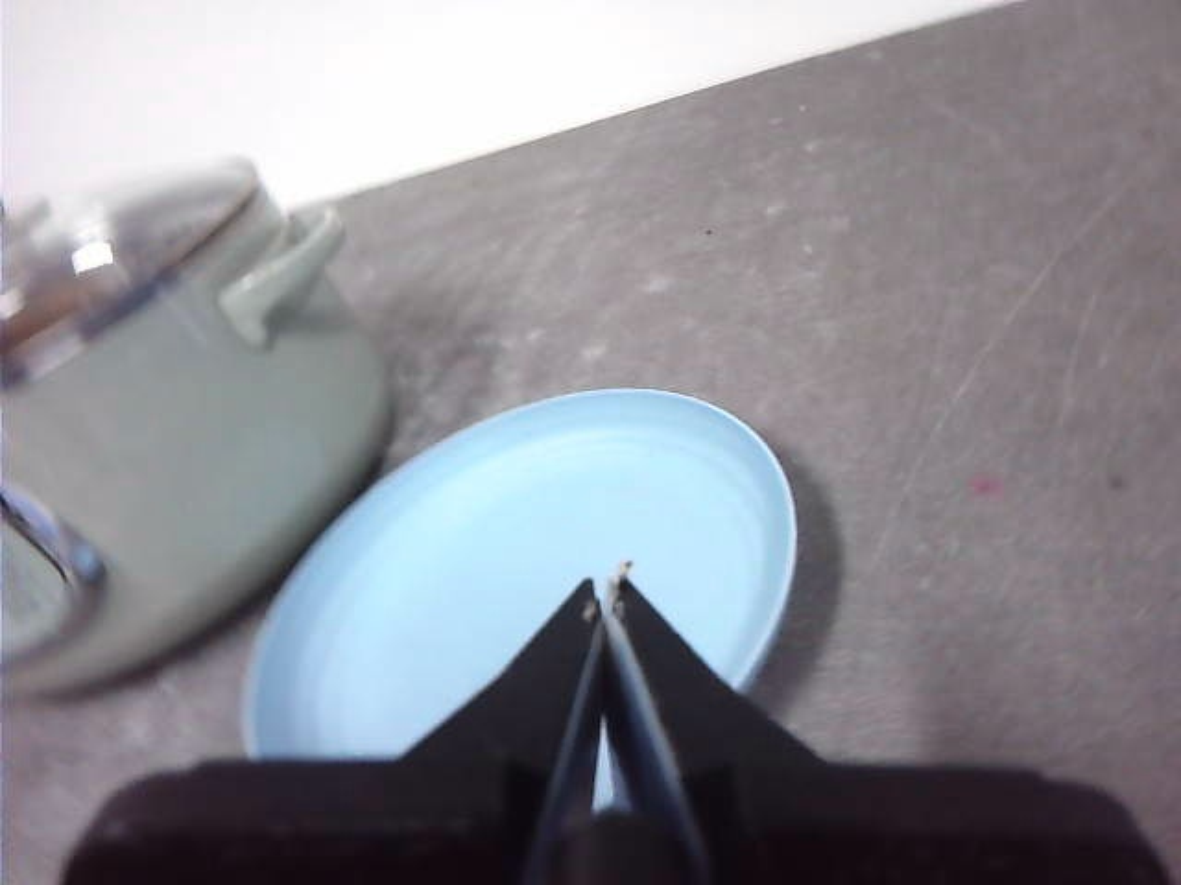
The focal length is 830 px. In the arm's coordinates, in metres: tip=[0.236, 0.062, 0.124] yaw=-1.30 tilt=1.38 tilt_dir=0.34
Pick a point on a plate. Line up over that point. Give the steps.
Plate: pixel (436, 576)
Where the gripper would land: below the picture
Gap right in the picture ≈ -0.108 m
Gap up in the picture ≈ 0.152 m
Picture right, in the arm's axes = (cos(yaw), sin(yaw)) = (cos(-1.30), sin(-1.30)) = (0.267, -0.964)
Picture up, in the arm's axes = (-sin(yaw), cos(yaw)) = (0.964, 0.267)
Move = gap right · picture right + gap up · picture up = -0.108 · (0.267, -0.964) + 0.152 · (0.964, 0.267) = (0.118, 0.145) m
Goal = tip + move = (0.236, 0.062) + (0.118, 0.145) = (0.354, 0.207) m
Length of the move = √(0.118² + 0.145²) = 0.187 m
Lined up before the move (within 0.02 m)? 0.187 ≥ 0.02, so no
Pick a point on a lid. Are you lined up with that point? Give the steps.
Lid: pixel (83, 259)
Where the gripper would land: below the picture
Gap right in the picture ≈ -0.284 m
Gap up in the picture ≈ 0.330 m
Picture right, in the arm's axes = (cos(yaw), sin(yaw)) = (cos(-1.30), sin(-1.30)) = (0.267, -0.964)
Picture up, in the arm's axes = (-sin(yaw), cos(yaw)) = (0.964, 0.267)
Move = gap right · picture right + gap up · picture up = -0.284 · (0.267, -0.964) + 0.330 · (0.964, 0.267) = (0.242, 0.362) m
Goal = tip + move = (0.236, 0.062) + (0.242, 0.362) = (0.478, 0.424) m
Length of the move = √(0.242² + 0.362²) = 0.435 m
Lined up (within 0.02 m)? 0.435 ≥ 0.02, so no
